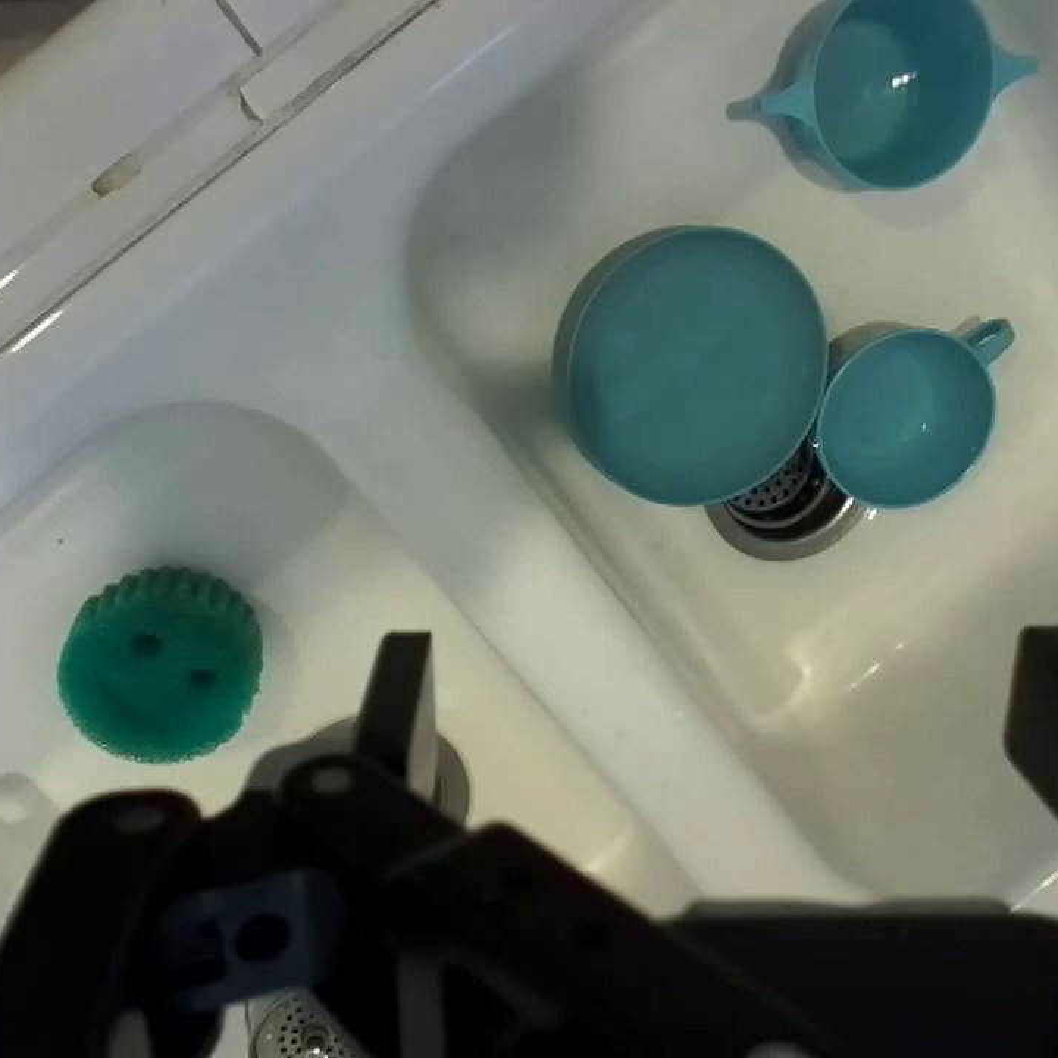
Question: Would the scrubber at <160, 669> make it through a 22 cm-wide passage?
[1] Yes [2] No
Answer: 1

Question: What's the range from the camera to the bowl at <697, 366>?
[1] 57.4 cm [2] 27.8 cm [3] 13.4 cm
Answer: 1

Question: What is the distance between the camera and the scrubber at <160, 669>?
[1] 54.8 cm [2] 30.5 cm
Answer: 1

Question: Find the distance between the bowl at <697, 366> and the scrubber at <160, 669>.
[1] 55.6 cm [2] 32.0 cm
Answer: 2

